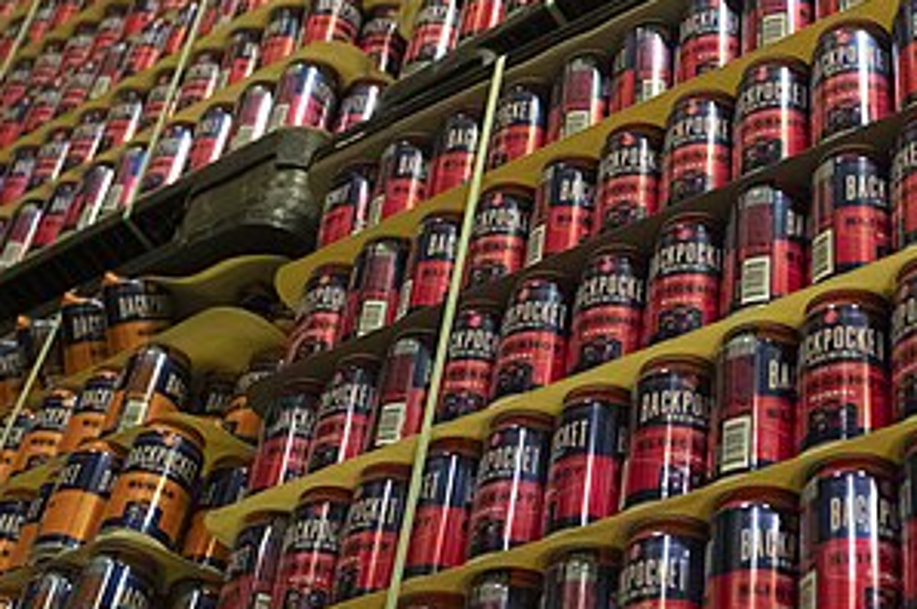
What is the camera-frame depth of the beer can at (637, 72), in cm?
277.9
